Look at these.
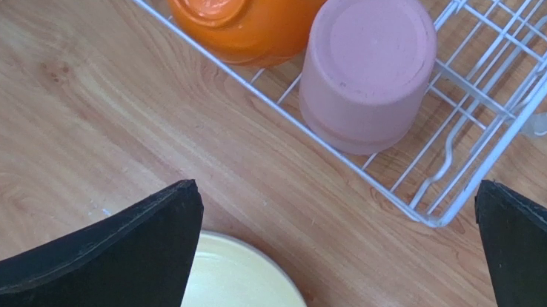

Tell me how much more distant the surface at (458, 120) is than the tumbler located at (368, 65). 15.7 cm
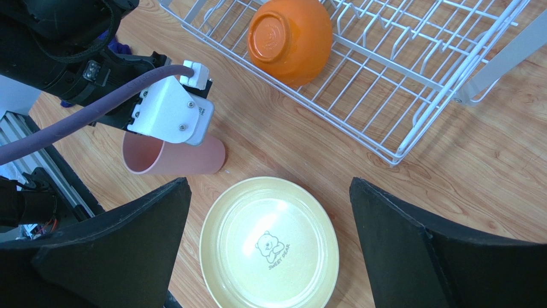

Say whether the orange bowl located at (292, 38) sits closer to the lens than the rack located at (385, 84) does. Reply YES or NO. YES
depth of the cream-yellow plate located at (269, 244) 38.9 cm
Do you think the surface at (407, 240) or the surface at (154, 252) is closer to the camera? The surface at (407, 240)
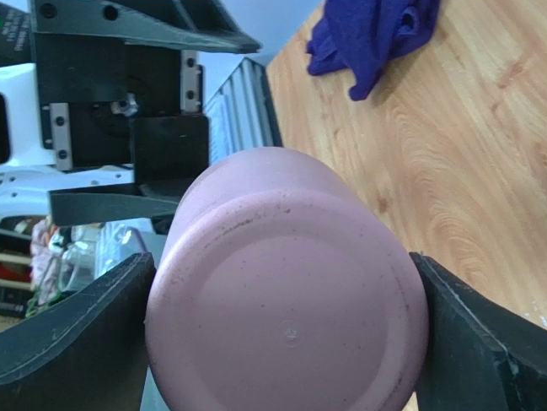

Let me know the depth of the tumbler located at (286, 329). 11.6 cm
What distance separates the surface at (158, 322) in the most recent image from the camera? 11.5 cm
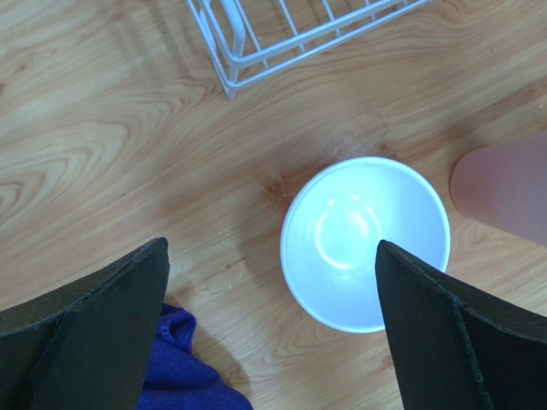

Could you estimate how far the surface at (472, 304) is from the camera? 8.7 cm
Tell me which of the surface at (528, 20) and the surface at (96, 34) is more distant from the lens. The surface at (528, 20)
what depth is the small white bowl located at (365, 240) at 30.5 cm
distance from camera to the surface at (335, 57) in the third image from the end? 41.7 cm
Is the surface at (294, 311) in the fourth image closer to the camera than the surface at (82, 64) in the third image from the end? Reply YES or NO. NO
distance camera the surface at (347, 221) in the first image 38.5 cm
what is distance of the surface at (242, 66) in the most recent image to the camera 20.0 cm
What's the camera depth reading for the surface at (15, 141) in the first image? 42.7 cm
